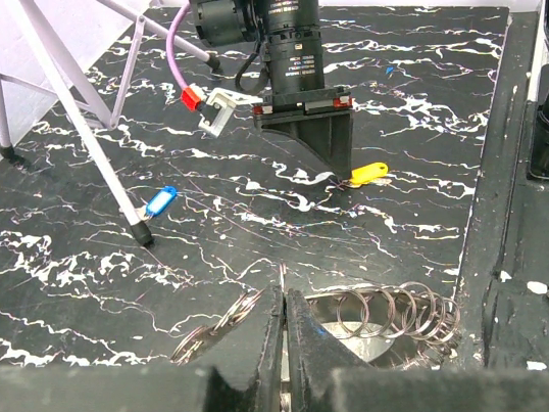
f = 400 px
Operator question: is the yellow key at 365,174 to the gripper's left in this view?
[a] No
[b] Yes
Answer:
a
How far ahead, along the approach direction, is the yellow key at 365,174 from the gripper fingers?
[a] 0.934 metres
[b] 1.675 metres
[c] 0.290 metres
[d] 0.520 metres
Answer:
c
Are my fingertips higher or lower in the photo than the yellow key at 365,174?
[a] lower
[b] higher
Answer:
a
